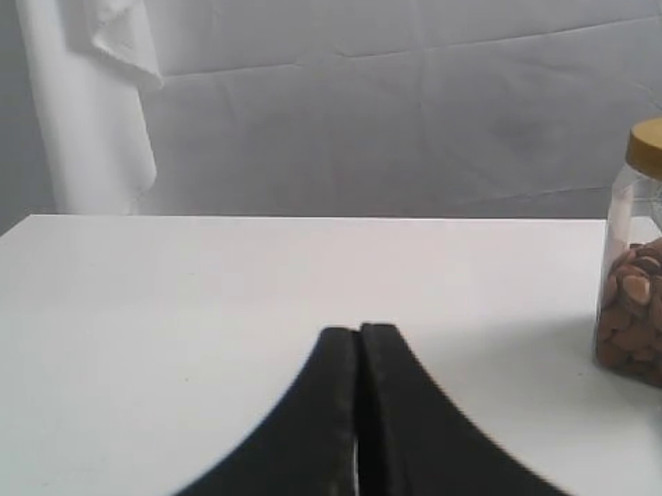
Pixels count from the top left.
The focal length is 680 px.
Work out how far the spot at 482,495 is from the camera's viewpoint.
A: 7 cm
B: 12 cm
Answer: A
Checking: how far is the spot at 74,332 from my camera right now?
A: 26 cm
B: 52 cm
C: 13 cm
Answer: B
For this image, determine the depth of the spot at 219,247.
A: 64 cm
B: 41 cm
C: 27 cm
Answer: A
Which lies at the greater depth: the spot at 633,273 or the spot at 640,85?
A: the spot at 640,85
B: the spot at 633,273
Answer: A
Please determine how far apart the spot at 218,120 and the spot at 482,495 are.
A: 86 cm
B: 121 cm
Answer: A
